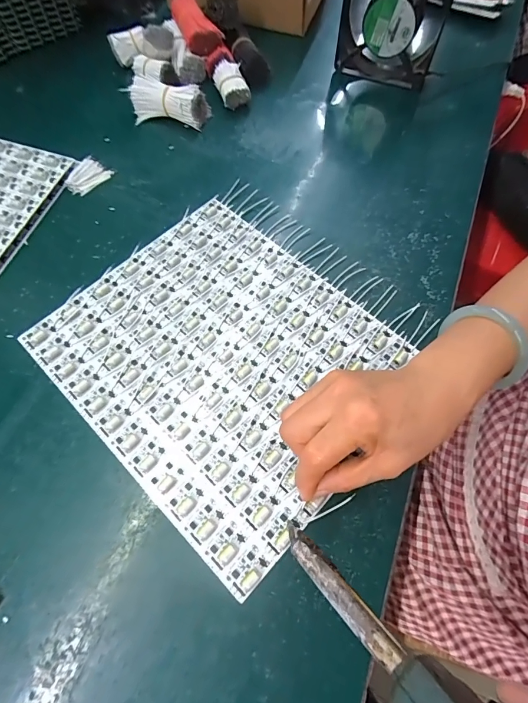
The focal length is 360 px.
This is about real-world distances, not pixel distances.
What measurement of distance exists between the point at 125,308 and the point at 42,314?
79 millimetres

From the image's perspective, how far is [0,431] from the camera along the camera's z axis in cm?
29.9

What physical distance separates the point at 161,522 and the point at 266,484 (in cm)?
8.2

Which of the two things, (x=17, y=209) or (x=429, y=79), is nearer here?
(x=17, y=209)

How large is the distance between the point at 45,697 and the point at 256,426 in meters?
0.216

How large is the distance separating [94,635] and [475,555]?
0.997 ft

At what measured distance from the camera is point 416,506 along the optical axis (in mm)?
358

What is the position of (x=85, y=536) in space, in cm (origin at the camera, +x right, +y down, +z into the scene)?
(-13.0, 13.4, 26.4)

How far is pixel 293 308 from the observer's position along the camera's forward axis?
344mm

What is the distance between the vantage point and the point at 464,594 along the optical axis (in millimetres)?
309

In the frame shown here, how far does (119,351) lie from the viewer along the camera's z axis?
32.8 centimetres

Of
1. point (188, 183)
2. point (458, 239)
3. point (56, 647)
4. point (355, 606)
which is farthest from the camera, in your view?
point (188, 183)

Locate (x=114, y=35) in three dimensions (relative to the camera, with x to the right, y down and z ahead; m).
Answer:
(-0.202, -0.426, 0.490)

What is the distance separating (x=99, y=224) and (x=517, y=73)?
3.335 feet

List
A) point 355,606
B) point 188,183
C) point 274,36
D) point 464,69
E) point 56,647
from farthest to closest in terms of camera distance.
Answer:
point 274,36 → point 464,69 → point 188,183 → point 56,647 → point 355,606

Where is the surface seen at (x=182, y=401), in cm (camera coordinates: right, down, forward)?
(-6.8, 4.3, 30.8)

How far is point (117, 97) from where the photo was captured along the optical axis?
481 mm

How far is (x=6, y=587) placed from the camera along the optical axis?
0.256 m

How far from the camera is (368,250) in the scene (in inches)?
14.72

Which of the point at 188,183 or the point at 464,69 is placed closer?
the point at 188,183

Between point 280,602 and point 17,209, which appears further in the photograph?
point 17,209

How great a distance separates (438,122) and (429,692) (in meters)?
0.562

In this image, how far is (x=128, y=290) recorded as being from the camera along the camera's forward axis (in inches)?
13.98
